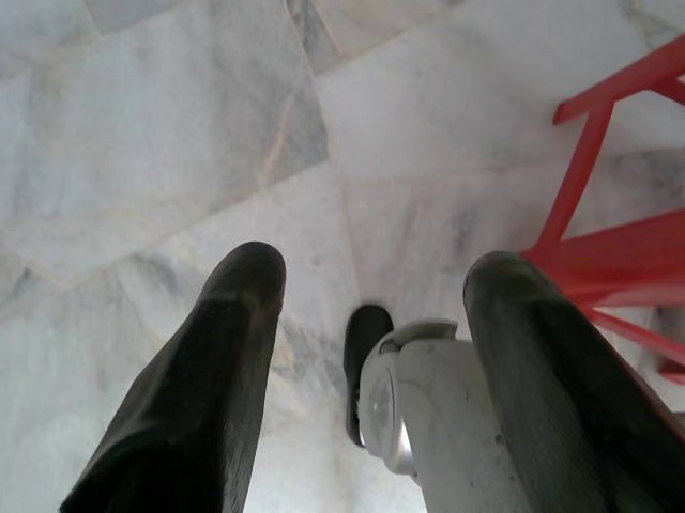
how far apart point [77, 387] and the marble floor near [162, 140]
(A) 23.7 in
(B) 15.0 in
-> B
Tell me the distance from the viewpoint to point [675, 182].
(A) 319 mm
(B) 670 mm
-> B
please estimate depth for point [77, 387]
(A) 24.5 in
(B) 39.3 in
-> A
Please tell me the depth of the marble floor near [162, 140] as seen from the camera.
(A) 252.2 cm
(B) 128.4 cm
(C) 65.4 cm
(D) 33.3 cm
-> C
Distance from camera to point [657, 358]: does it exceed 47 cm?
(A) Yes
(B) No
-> A
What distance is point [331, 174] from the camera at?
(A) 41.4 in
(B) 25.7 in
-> B
